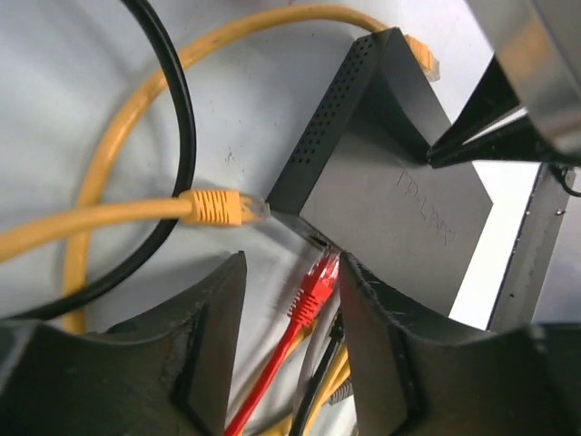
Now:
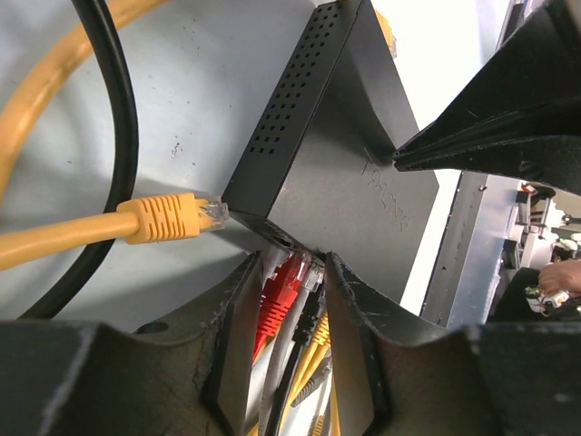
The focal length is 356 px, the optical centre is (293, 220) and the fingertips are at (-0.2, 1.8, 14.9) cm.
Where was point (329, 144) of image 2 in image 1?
[362, 156]
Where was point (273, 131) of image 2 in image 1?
[311, 144]
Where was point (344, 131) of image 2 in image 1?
[377, 144]
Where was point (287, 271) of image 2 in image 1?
[322, 269]
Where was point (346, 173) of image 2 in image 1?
[379, 181]
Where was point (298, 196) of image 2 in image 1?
[329, 198]
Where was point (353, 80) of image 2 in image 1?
[387, 100]
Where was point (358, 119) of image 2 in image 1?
[392, 134]
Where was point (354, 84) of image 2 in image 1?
[388, 104]
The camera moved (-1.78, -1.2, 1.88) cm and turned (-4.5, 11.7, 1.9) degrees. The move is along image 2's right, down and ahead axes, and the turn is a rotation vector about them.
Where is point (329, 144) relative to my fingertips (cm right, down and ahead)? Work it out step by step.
Same point in image 1: (362, 156)
Lens distortion: small
Corrected for the turn = (362, 156) rotated by (4.5, -11.7, -1.9) degrees = (286, 127)
Parallax in x = 286 - 329 = -43 px
Pixels from centre = 286 - 293 = -7 px
Depth = (focal length * move right - pixels from centre * move ahead) / parallax = (356 * (-1.78) - (-7) * 1.88) / (-43) = (-633.68 - (-13.16)) / (-43) = -620.52 / (-43) = 14.4 cm
Right of the camera = (x - centre x) * depth / focal length = (329 - 293) * 14.4 / 356 = 1.5 cm
Down from the camera = (y - centre y) * depth / focal length = (144 - 220) * 14.4 / 356 = -3.1 cm
Offset = (right, down, depth) - fingertips = (1.5, -3.1, 14.4) - (-0.2, 1.8, 14.9) = (1.7, -4.9, -0.5) cm
Between the fingers? no
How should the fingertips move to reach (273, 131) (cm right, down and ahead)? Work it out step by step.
Same point in image 1: (311, 144)
Lens distortion: small
Corrected for the turn = (311, 144) rotated by (4.5, -11.7, -1.9) degrees = (234, 114)
Parallax in x = 234 - 273 = -39 px
Pixels from centre = 234 - 293 = -59 px
Depth = (focal length * move right - pixels from centre * move ahead) / parallax = (356 * (-1.78) - (-59) * 1.88) / (-39) = (-633.68 - (-110.92)) / (-39) = -522.76 / (-39) = 13.4 cm
Right of the camera = (x - centre x) * depth / focal length = (273 - 293) * 13.4 / 356 = -0.8 cm
Down from the camera = (y - centre y) * depth / focal length = (131 - 220) * 13.4 / 356 = -3.4 cm
Offset = (right, down, depth) - fingertips = (-0.8, -3.4, 13.4) - (-0.2, 1.8, 14.9) = (-0.6, -5.2, -1.5) cm
Between the fingers? no
